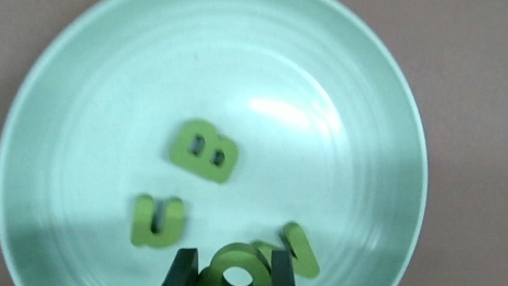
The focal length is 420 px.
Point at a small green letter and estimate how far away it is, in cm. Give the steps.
Position in the image: (205, 152)
Opposite edges: (178, 136), (234, 164)
Size in pixels = sqrt((234 - 178)^2 + (164 - 136)^2) = 63 px
Actual size ≈ 2.9 cm
Depth = focal length * actual size / size in pixels = 420 * 2.9 / 63 = 19.3 cm
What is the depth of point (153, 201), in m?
0.199
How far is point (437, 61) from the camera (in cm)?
24.3
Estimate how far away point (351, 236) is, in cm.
22.7
